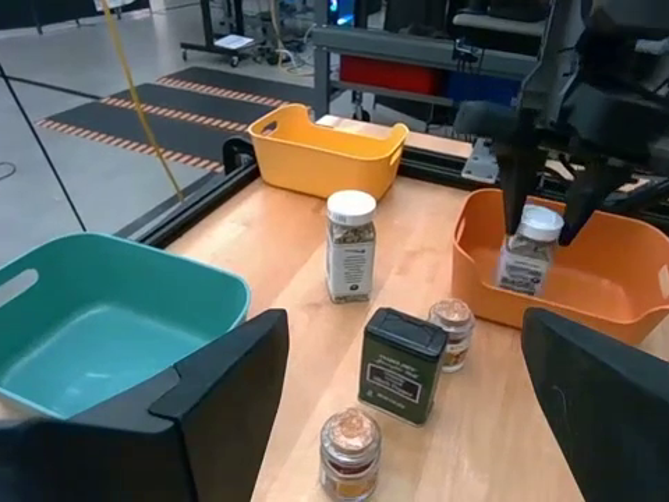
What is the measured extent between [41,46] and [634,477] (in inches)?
217.94

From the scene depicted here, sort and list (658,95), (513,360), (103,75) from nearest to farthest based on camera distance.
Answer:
1. (658,95)
2. (513,360)
3. (103,75)

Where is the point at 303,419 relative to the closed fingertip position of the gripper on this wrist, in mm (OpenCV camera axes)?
(-40, 111, 245)

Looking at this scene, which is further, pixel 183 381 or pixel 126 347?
pixel 126 347

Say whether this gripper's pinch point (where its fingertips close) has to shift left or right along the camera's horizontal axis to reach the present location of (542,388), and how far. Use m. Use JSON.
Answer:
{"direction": "right", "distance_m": 0.028}

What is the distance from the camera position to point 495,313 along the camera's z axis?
42.7cm

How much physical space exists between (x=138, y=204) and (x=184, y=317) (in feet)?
6.493

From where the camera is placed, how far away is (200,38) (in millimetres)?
4256

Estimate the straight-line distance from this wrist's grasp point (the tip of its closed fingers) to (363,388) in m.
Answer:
0.263

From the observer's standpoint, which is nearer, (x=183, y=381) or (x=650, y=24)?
(x=183, y=381)

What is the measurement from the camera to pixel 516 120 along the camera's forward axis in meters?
0.352

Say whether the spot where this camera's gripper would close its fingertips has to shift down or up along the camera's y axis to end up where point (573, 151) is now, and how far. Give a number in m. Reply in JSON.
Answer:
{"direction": "up", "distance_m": 0.104}

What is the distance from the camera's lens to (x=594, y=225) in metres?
0.474

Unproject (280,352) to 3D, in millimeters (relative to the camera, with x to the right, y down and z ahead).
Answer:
(-11, 22, 98)

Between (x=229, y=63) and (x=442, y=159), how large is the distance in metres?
3.812

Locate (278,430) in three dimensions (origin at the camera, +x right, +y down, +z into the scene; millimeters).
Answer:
(-43, 137, 346)

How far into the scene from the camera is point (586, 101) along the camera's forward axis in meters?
0.321

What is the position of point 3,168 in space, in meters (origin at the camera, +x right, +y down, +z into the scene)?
(-1.760, -0.441, 2.486)

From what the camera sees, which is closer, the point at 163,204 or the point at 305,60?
the point at 163,204

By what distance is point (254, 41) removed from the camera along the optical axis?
4.049 meters

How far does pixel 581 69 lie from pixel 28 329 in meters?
0.502

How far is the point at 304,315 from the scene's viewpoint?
17.55 inches

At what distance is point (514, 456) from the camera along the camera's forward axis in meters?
0.329

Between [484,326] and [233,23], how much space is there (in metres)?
4.468

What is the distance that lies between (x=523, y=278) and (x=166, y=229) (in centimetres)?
39.2

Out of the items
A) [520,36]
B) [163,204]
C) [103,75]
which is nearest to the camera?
[520,36]

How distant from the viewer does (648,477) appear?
0.063 meters
